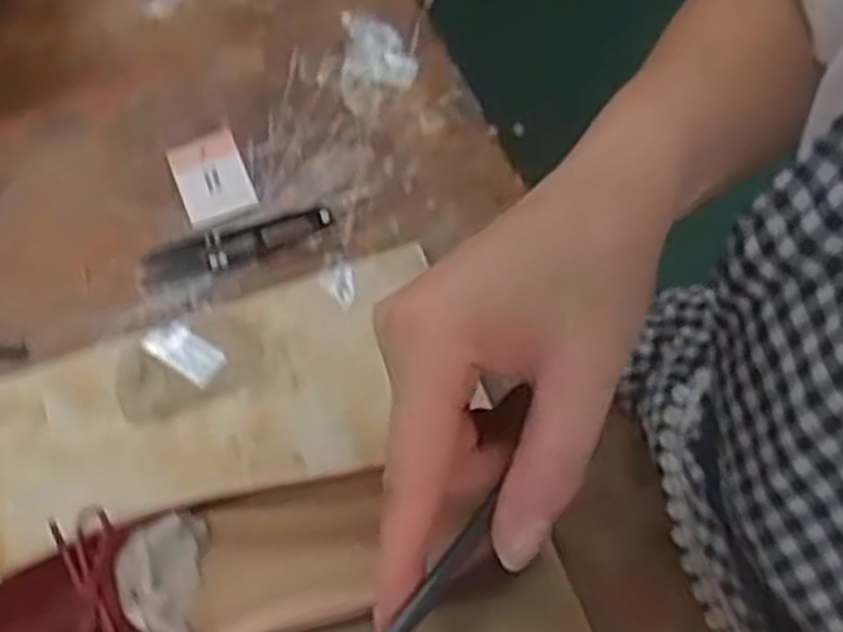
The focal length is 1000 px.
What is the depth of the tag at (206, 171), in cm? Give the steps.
Edges: (196, 138), (229, 219)
Actual span ≈ 4.8 cm
Span in the image = √((229 - 196)² + (219 - 138)²) = 87 px
Distance = focal length × actual span / span in the image = 1000 × 4.8 / 87 = 55.2 cm
